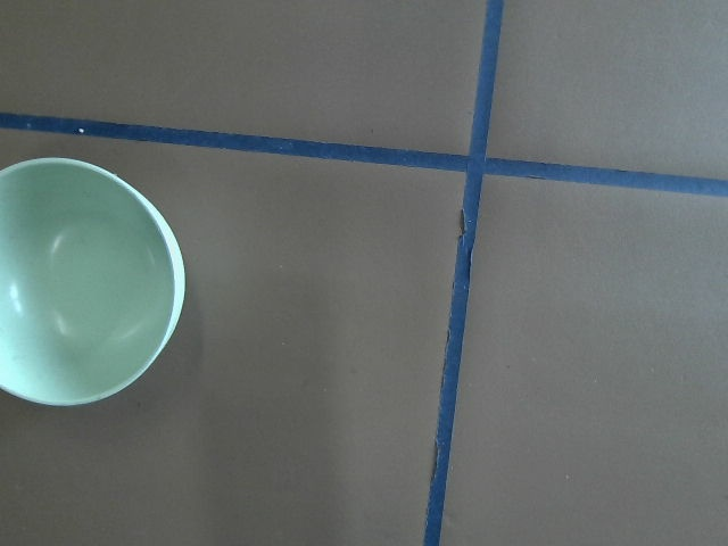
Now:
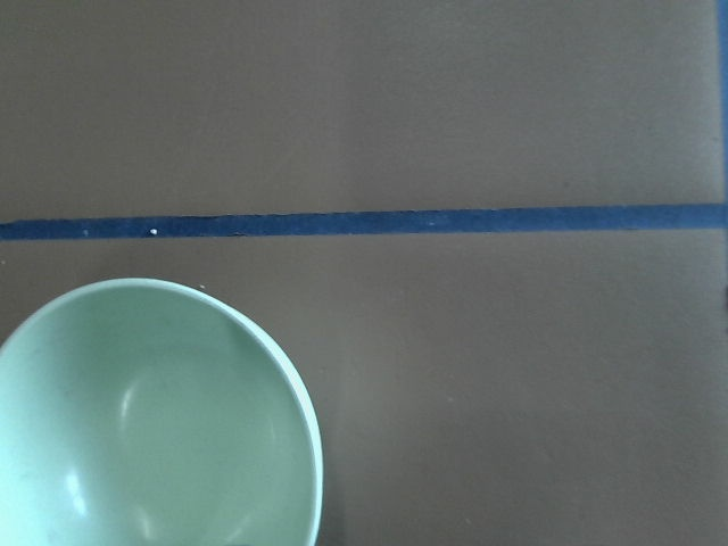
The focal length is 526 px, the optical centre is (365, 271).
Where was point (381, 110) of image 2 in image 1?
[253, 62]
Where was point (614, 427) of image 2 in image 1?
[382, 292]
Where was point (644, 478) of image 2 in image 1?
[395, 325]
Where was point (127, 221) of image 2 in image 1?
[62, 119]
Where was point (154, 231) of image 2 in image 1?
[81, 130]
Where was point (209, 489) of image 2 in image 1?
[111, 312]
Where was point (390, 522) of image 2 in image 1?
[234, 343]
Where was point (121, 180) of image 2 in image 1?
[58, 88]
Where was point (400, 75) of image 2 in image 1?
[269, 38]
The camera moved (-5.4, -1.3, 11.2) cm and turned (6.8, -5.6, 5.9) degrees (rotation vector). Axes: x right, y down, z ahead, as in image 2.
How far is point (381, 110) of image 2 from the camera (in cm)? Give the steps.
Same point in image 1: (253, 62)
Lens distortion: small
Without the rotation = (253, 62) rotated by (-6.8, 5.6, -5.9) degrees = (292, 143)
Parallax in x = 292 - 381 = -89 px
Pixels from centre = 292 - 365 = -73 px
Depth = (focal length * move right - pixels from centre * move ahead) / parallax = (526 * (-5.4) - (-73) * 11.2) / (-89) = (-2840.4 - (-817.6)) / (-89) = -2022.8 / (-89) = 22.7 cm
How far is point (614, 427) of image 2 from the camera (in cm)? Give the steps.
Same point in image 1: (382, 292)
Lens distortion: small
Without the rotation = (382, 292) rotated by (-6.8, 5.6, -5.9) degrees = (440, 351)
Parallax in x = 440 - 614 = -174 px
Pixels from centre = 440 - 365 = 75 px
Depth = (focal length * move right - pixels from centre * move ahead) / parallax = (526 * (-5.4) - 75 * 11.2) / (-174) = (-2840.4 - 840) / (-174) = -3680.4 / (-174) = 21.2 cm
